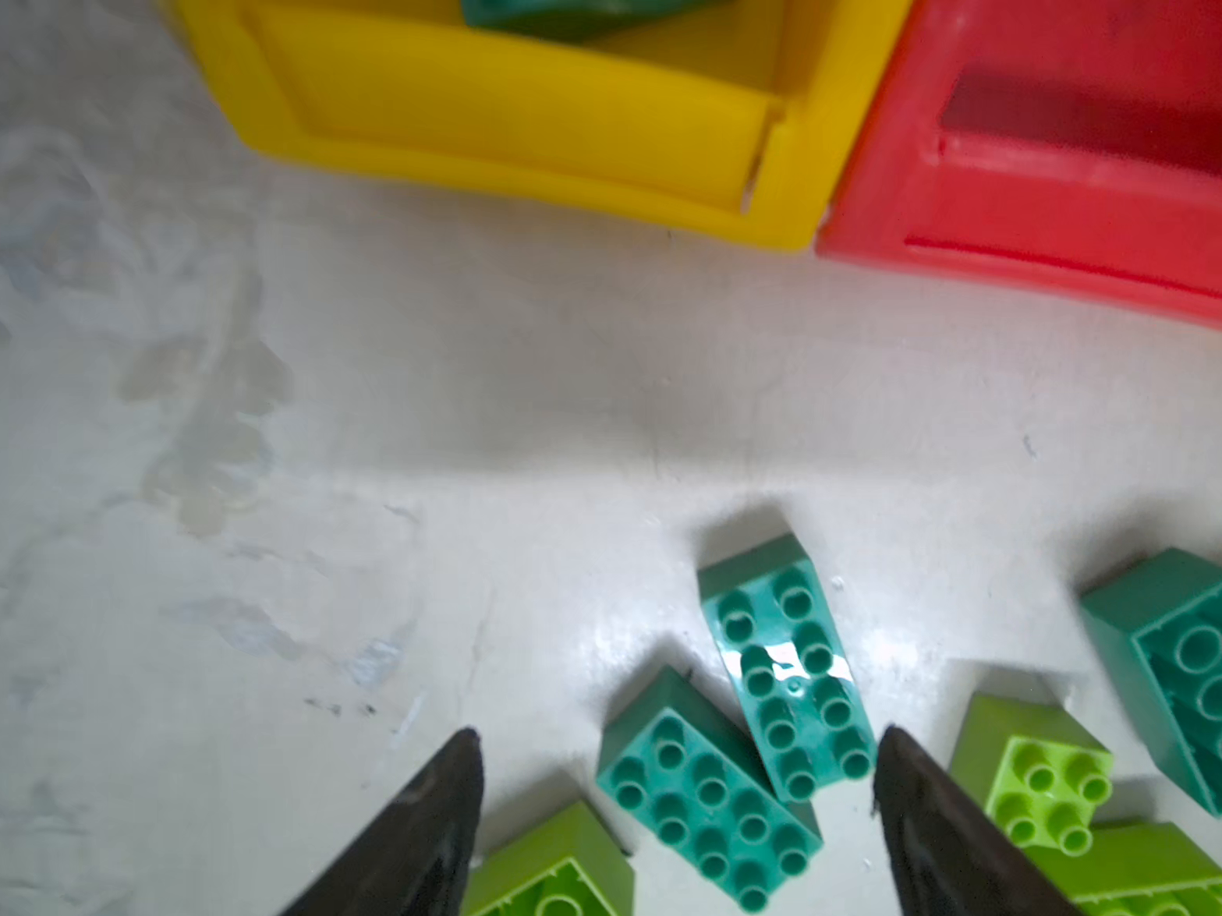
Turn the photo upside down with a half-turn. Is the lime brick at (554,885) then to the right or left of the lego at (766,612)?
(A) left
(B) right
B
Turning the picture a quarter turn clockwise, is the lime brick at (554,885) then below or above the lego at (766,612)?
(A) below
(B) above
B
